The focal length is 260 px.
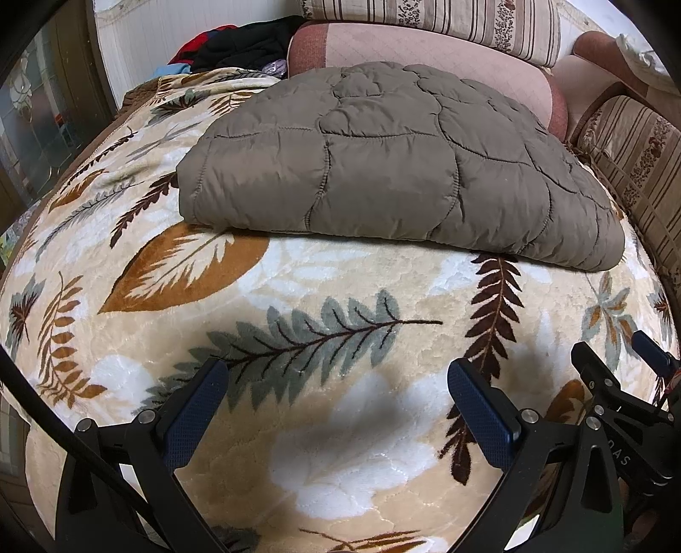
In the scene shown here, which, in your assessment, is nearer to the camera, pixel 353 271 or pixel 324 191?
pixel 324 191

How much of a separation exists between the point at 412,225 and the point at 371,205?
36 mm

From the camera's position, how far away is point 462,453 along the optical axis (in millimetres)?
132

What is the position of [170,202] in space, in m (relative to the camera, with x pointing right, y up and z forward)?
(-0.198, 0.096, 0.250)

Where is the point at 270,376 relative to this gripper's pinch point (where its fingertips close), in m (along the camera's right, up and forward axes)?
(-0.044, -0.025, 0.028)

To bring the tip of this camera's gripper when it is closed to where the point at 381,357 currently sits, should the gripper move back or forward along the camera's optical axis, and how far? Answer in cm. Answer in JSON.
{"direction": "forward", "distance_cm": 3.7}

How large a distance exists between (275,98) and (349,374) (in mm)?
268

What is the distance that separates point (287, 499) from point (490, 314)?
0.200 meters

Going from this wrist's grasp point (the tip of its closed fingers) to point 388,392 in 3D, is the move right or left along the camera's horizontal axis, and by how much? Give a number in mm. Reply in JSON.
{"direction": "right", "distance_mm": 32}

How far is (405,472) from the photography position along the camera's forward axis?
0.128 metres

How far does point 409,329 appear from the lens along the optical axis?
0.588 feet

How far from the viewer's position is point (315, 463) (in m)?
0.131

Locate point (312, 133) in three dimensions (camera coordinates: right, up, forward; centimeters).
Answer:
(-2.0, 11.3, 17.2)

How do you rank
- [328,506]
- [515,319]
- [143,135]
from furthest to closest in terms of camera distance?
[143,135]
[515,319]
[328,506]

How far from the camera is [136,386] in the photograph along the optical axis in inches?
5.60

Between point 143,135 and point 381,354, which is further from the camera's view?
point 143,135

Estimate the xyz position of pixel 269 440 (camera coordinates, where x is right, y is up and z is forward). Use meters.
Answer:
(-0.043, -0.096, 0.137)

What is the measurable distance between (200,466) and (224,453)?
2.2cm

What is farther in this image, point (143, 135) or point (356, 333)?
point (143, 135)

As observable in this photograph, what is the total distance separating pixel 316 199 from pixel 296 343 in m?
0.102

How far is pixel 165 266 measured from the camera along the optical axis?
200 millimetres

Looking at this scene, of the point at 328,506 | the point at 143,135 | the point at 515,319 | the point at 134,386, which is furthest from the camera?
the point at 143,135

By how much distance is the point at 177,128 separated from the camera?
14.86 inches

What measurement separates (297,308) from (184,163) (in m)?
0.155

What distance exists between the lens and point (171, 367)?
15.4cm

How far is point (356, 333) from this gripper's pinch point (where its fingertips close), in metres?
0.048

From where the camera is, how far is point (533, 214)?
0.171 meters
